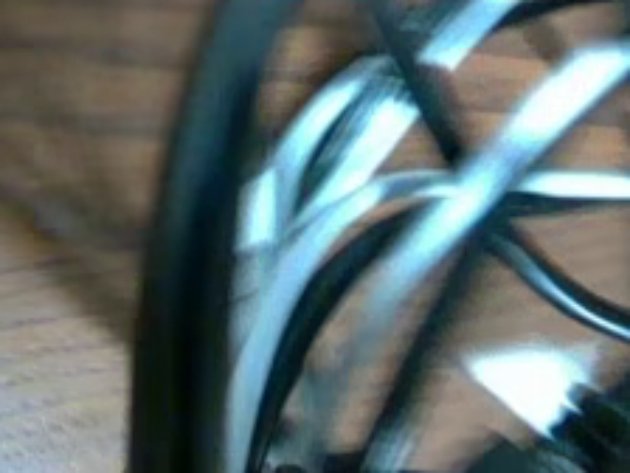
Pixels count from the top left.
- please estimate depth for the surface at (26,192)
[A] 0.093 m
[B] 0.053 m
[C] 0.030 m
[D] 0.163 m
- [D] 0.163 m
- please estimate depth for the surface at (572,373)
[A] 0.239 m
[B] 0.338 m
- [A] 0.239 m
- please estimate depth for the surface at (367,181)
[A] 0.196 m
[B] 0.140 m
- [A] 0.196 m
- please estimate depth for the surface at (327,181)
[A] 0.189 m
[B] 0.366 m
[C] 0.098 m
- [A] 0.189 m
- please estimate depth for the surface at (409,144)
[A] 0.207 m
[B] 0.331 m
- [A] 0.207 m
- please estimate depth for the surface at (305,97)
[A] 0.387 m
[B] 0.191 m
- [B] 0.191 m
